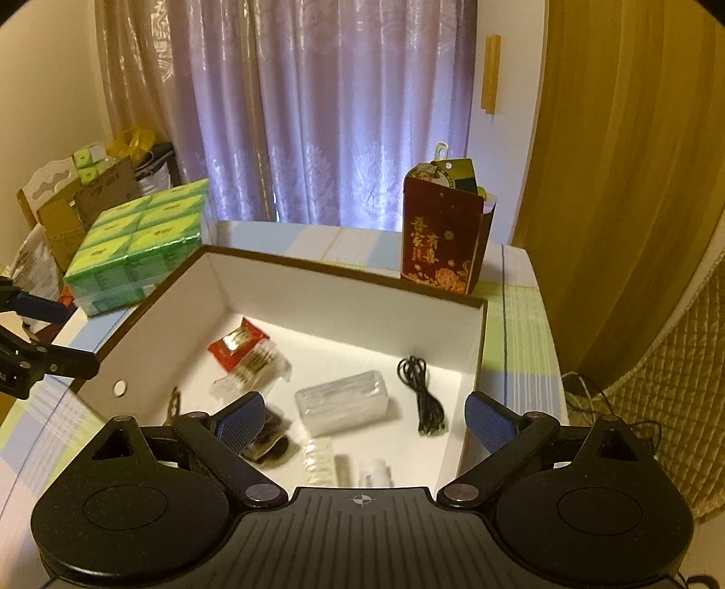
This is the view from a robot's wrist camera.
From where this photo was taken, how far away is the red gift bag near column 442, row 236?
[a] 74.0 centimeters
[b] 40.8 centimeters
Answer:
b
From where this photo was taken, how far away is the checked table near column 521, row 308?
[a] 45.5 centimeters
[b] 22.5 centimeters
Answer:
a
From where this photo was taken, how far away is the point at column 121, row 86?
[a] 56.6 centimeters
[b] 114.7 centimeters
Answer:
b
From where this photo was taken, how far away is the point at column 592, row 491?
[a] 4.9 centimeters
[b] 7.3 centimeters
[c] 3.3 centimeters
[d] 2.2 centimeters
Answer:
a
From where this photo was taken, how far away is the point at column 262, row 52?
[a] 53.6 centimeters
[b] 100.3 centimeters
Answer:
b
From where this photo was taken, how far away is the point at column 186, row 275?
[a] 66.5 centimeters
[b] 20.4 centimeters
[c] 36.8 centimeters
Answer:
c
